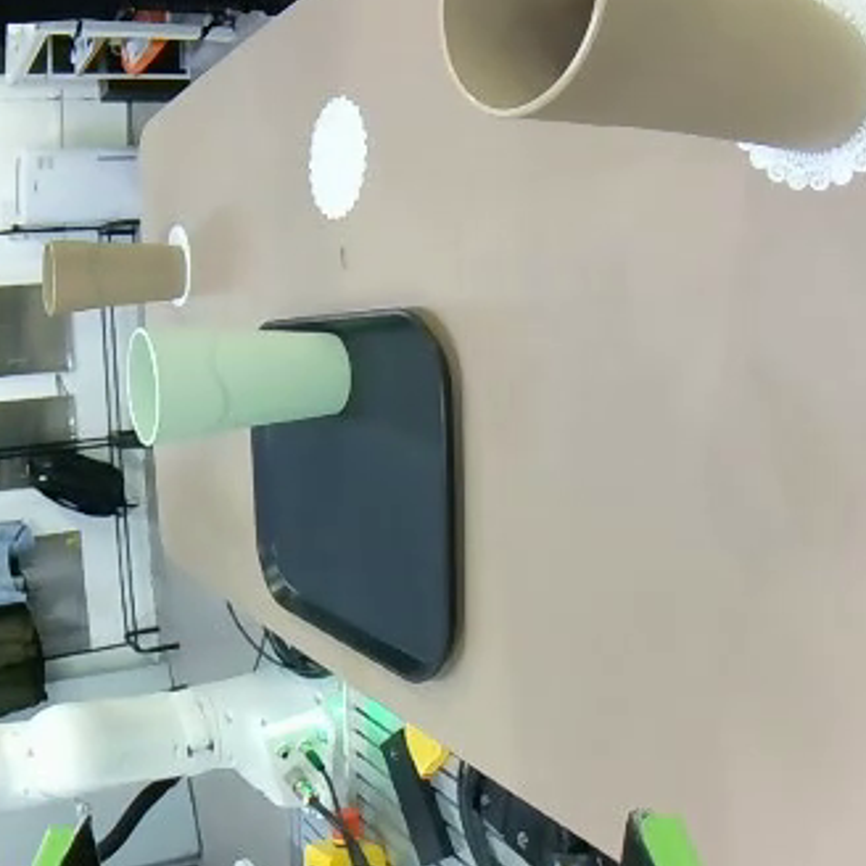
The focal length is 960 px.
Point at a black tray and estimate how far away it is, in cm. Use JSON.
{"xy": [357, 547], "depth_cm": 76.6}
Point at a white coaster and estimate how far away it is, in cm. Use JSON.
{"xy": [341, 128], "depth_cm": 69.1}
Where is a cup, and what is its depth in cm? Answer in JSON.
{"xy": [658, 59], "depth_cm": 24.5}
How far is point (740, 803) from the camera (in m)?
0.431
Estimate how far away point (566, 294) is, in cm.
49.8
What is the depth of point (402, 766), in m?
1.026
